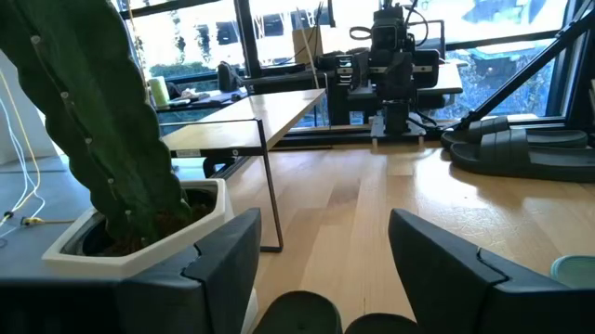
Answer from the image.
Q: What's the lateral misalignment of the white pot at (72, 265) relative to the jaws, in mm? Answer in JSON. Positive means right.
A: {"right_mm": -166}
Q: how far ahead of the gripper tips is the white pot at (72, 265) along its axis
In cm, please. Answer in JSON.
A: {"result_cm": 7.2}
